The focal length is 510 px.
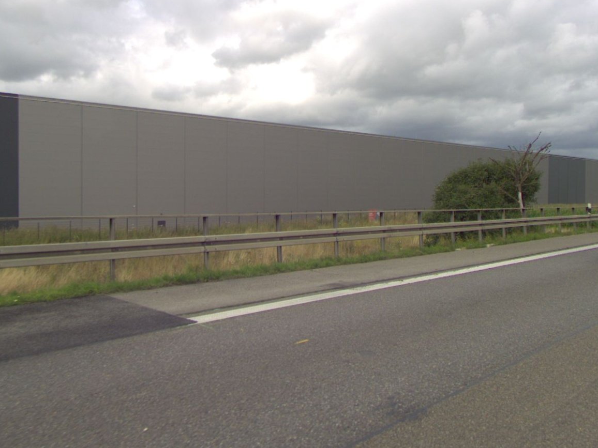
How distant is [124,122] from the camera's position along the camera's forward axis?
206 ft

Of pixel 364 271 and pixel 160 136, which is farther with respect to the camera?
pixel 160 136

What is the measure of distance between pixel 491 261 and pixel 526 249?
3308 millimetres

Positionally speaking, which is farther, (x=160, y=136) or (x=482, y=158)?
(x=160, y=136)

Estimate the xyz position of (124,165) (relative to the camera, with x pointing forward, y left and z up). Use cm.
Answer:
(6329, 2235, 719)

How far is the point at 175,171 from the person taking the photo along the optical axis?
225 ft

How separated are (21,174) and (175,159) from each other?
66.2ft

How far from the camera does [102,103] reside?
60.6 m

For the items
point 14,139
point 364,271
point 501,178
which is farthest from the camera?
point 14,139

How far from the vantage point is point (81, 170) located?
59379mm

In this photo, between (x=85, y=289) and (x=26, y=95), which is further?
(x=26, y=95)

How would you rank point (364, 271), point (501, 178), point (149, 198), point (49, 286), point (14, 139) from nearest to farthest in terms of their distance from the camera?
point (364, 271) → point (49, 286) → point (501, 178) → point (14, 139) → point (149, 198)

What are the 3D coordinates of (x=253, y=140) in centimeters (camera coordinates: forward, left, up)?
(7796, 714, 1233)

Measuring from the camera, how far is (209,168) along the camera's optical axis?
238ft

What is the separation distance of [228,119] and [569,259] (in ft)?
214

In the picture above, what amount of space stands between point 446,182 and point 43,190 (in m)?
45.8

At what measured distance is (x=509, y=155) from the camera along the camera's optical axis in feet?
96.0

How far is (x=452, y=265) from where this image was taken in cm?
1176

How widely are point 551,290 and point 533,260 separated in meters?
4.53

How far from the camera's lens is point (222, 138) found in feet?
242

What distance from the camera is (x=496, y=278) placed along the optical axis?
392 inches

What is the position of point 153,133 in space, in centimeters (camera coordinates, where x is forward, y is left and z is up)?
(6592, 1935, 1158)

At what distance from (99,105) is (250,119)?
24.2m
